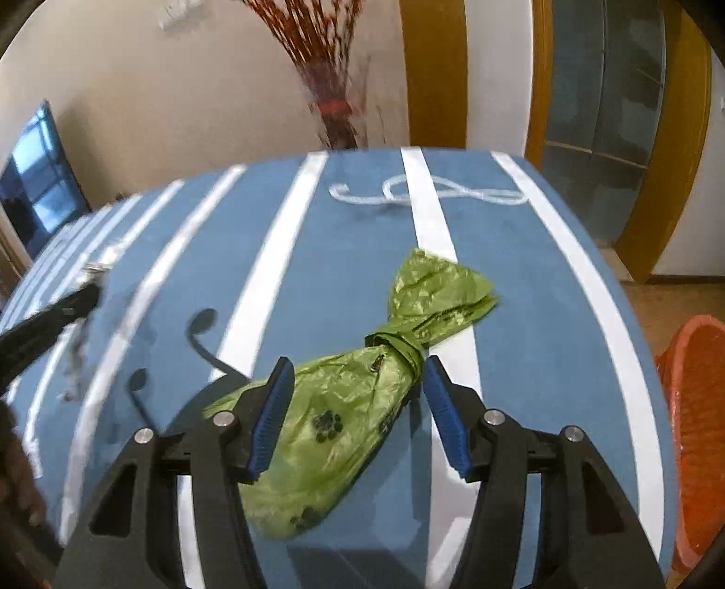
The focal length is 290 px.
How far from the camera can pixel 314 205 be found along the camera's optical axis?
0.279 meters

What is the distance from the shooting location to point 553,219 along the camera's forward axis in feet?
0.771

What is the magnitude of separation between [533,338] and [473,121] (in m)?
0.747

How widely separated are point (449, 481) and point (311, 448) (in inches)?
2.64

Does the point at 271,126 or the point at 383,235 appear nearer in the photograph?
the point at 383,235

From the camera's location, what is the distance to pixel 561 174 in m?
0.994

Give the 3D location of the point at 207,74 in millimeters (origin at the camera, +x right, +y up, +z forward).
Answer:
(-453, 646, 557)

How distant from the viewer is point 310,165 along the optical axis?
1.159 ft

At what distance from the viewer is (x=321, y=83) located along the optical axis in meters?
0.365

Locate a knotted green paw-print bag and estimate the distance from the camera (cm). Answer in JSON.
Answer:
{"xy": [342, 423], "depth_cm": 11.5}

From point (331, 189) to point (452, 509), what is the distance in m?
0.302

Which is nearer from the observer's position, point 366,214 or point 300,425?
point 300,425

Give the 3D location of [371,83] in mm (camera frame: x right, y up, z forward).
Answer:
(26, 554, 604)

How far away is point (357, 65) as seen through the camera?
362mm

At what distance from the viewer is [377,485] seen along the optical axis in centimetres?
11.3

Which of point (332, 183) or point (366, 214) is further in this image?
point (332, 183)

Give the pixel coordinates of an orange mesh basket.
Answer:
(701, 437)

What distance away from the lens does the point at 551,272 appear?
0.623ft

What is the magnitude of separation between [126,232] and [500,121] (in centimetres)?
91.3
